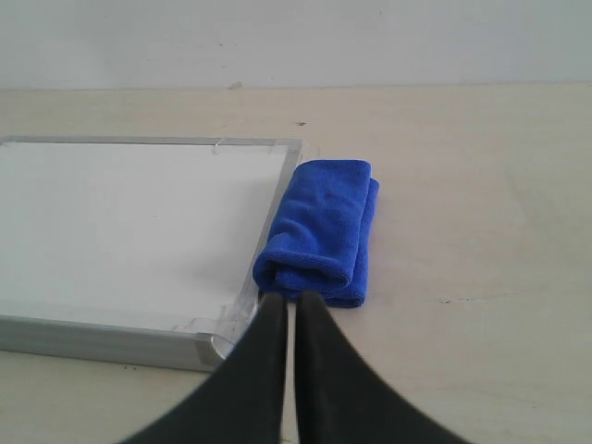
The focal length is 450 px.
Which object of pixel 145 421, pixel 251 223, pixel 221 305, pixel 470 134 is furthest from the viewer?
pixel 470 134

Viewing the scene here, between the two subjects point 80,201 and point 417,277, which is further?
point 80,201

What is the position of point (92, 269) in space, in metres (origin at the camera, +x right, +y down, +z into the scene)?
(-0.172, 0.056, 0.392)

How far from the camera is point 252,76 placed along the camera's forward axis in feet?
2.293

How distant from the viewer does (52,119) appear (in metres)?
0.669

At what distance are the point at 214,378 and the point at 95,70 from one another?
76.8cm

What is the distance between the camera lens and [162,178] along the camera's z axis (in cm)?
50.6

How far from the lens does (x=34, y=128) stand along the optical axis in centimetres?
64.8

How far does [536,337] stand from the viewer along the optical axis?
306 mm

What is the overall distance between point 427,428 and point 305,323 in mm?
39

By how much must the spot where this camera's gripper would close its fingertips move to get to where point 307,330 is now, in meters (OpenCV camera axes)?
(0.003, -0.006, -0.026)

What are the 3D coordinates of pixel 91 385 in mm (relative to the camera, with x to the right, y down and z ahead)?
(-136, 122, 309)

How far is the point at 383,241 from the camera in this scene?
393 millimetres

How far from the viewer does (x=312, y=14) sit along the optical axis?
0.628m

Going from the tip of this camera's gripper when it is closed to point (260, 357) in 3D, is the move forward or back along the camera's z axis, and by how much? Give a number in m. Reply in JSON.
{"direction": "back", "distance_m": 0.037}

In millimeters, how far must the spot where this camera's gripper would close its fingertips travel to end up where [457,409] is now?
198

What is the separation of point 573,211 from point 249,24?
475 millimetres

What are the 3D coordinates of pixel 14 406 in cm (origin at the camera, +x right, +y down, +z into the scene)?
(-18.3, 13.2, 29.9)

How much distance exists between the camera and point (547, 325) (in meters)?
0.312

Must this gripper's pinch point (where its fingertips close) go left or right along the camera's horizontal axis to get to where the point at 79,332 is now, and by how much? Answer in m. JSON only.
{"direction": "left", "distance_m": 0.151}

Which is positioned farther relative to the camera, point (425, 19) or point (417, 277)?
point (425, 19)

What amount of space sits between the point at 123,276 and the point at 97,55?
0.478 m

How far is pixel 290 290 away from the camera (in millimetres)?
340

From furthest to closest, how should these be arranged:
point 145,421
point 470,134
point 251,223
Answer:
1. point 470,134
2. point 251,223
3. point 145,421

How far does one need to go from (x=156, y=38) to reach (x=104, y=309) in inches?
18.57

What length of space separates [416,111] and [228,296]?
37.8cm

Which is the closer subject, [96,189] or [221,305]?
[221,305]
